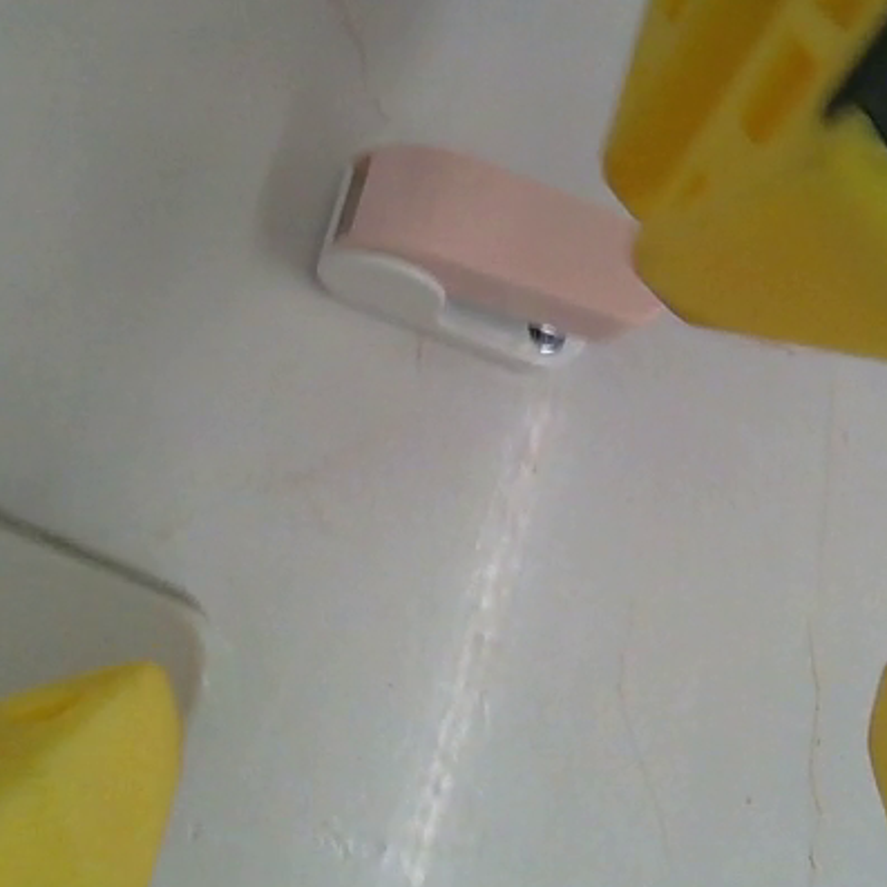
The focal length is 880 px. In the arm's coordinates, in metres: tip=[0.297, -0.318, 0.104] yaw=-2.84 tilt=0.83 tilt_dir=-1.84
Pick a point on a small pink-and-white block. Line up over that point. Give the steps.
Small pink-and-white block: pixel (465, 258)
Where the gripper would land: (295, 650)
Error right in the picture ≈ 0.018 m
Error up in the picture ≈ 0.070 m
Picture right, in the arm's axes = (cos(yaw), sin(yaw)) = (cos(-2.84), sin(-2.84)) = (-0.955, -0.297)
Picture up, in the arm's axes = (-sin(yaw), cos(yaw)) = (0.297, -0.955)
Move = error right × picture right + error up × picture up = 0.018 × (-0.955, -0.297) + 0.070 × (0.297, -0.955) = (0.004, -0.072) m
Target = tip + move = (0.297, -0.318) + (0.004, -0.072) = (0.301, -0.390) m
Distance to move = √(0.004² + (-0.072)²) = 0.072 m
Lined up to begin with (within 0.02 m)? 0.072 ≥ 0.02, so no
